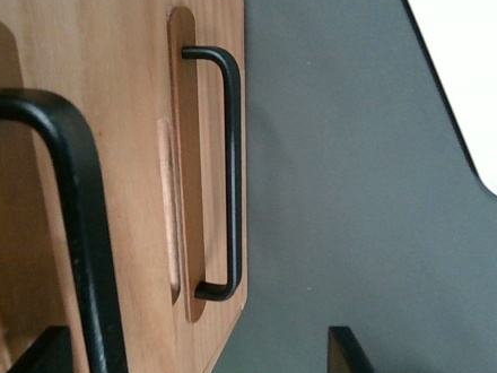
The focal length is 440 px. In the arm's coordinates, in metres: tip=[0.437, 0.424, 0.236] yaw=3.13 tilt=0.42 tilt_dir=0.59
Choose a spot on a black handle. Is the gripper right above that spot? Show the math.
Black handle: pixel (208, 292)
Where the gripper would land: (312, 146)
Gap right in the image ~ -0.047 m
Gap up in the image ~ -0.073 m
Image right, in the arm's axes = (cos(yaw), sin(yaw)) = (cos(3.13), sin(3.13)) = (-1.000, 0.012)
Image up, in the arm's axes = (-sin(yaw), cos(yaw)) = (-0.012, -1.000)
Move = gap right * image right + gap up * image up = -0.047 * (-1.000, 0.012) + (-0.073) * (-0.012, -1.000) = (0.048, 0.072) m
New position = tip + move = (0.437, 0.424) + (0.048, 0.072) = (0.485, 0.496) m
Distance to move = sqrt(0.048**2 + 0.072**2) = 0.087 m
Lined up (within 0.02 m)? 0.087 >= 0.02, so no
